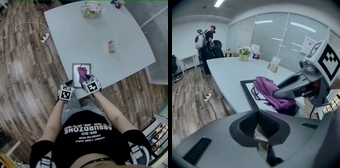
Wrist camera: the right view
### From this vantage point, how far off is the point at (231, 100) (cm)? Format: JSON
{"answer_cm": 13}

### If I'm looking through this camera, how far away is the point at (226, 52) (cm)? Format: JSON
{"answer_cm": 153}

### Of the point at (248, 107) and the point at (258, 82), which lies nearer to the camera? Format: JSON
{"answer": "point at (248, 107)"}

### Camera distance of the point at (217, 115) (cm)? Format: JSON
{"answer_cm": 61}

### I'd like the distance from the camera to the point at (262, 55). Give it in cm. Format: JSON
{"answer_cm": 149}

### the point at (217, 78) further than 13 cm from cam
Format: JSON
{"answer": true}

### How far is the point at (226, 52) to the point at (217, 78) (cm)? Format: JSON
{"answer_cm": 198}

